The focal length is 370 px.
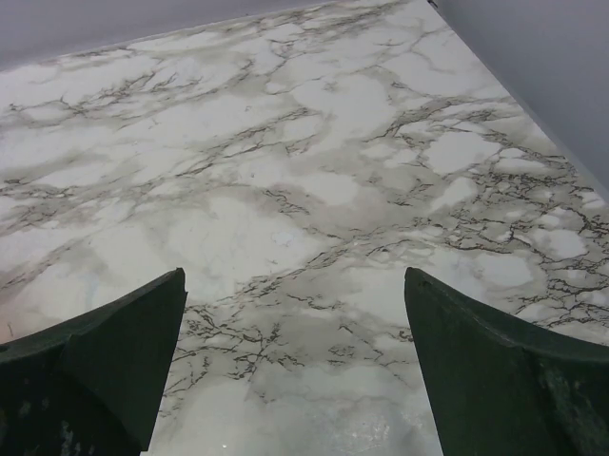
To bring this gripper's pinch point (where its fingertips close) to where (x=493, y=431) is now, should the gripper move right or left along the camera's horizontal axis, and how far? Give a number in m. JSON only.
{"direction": "right", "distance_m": 0.044}

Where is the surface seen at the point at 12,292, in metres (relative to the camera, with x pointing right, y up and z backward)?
(-0.197, -0.041, -0.246)

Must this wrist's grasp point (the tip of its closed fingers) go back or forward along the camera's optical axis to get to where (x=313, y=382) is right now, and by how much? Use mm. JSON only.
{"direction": "forward", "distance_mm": 48}

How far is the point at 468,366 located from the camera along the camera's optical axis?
0.286 feet

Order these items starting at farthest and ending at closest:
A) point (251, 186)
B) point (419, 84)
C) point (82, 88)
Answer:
point (82, 88) > point (419, 84) > point (251, 186)

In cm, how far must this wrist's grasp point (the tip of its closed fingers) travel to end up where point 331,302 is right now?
8.0

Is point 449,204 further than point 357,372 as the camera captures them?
Yes

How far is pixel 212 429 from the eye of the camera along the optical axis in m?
0.188

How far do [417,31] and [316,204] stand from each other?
0.250m

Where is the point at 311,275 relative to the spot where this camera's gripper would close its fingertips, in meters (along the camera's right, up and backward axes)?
(0.008, -0.008, -0.085)

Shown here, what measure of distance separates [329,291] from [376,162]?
0.369 ft

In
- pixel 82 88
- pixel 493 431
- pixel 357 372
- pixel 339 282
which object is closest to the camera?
pixel 493 431

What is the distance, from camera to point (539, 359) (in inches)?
2.39

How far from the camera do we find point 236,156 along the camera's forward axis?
30.3 cm

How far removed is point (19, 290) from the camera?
0.247 metres

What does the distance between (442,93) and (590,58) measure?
0.109m

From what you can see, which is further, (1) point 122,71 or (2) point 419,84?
(1) point 122,71

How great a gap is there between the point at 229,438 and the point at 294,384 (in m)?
0.041

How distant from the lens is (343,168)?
284 millimetres

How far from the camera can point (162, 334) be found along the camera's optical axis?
12.7 centimetres

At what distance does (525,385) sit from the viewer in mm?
64

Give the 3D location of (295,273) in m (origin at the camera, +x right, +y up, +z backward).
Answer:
(-0.008, -0.027, -0.236)

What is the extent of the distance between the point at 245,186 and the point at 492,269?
178 mm

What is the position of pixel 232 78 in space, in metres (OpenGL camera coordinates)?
(-0.074, 0.151, -0.367)

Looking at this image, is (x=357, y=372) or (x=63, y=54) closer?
(x=357, y=372)

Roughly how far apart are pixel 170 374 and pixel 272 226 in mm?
111

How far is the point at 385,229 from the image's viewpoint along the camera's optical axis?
0.817 ft
